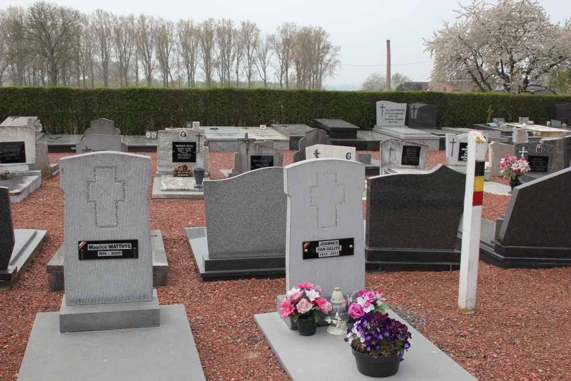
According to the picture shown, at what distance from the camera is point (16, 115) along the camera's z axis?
58.6 feet

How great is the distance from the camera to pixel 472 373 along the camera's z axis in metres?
3.81

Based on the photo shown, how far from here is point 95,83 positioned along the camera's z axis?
6288 centimetres

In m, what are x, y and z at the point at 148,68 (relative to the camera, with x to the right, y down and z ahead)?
(-15.59, -13.86, 58.44)

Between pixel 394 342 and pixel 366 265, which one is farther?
pixel 366 265

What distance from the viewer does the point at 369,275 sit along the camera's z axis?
19.7ft

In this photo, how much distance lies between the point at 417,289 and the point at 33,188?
7.74 m

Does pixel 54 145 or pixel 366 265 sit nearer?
pixel 366 265

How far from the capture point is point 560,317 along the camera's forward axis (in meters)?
4.82

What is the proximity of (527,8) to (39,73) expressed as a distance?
149 feet

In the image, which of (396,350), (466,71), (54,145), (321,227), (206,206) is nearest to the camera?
(396,350)

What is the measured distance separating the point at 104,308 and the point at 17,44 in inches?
1920

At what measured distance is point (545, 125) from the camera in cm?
2292

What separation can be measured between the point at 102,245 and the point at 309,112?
17079 millimetres

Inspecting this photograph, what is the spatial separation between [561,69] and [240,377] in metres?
32.7

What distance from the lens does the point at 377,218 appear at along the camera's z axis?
6016mm

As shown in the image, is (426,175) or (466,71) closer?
(426,175)

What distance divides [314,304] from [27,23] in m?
41.2

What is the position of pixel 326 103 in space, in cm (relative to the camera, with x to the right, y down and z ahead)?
(165, -351, 2075)

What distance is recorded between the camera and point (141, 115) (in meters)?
18.8

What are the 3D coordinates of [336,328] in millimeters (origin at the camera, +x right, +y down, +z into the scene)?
(424, 1148, 4258)

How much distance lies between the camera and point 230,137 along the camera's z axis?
57.2 ft

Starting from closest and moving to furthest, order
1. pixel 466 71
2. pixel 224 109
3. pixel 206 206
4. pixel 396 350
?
1. pixel 396 350
2. pixel 206 206
3. pixel 224 109
4. pixel 466 71
